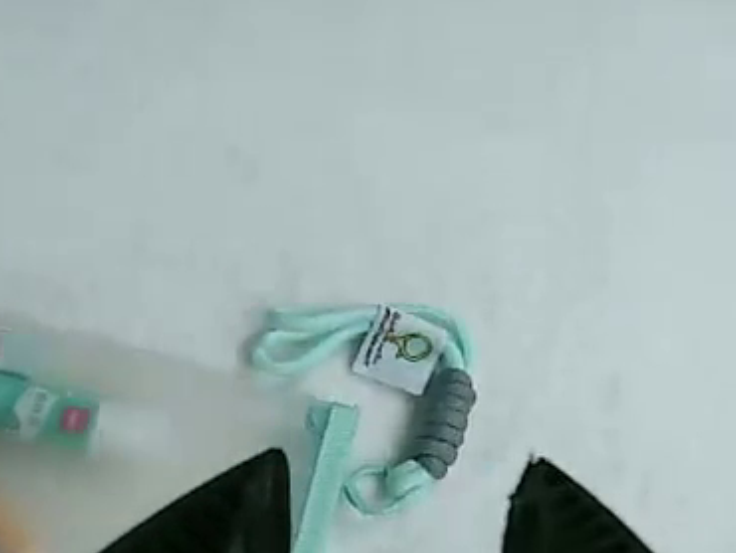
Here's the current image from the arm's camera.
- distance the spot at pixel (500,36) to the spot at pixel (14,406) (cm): 25.0
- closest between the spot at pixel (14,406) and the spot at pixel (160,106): spot at pixel (14,406)
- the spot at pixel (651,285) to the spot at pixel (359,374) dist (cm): 12.3
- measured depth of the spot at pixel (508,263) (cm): 35.6
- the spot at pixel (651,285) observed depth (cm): 35.9
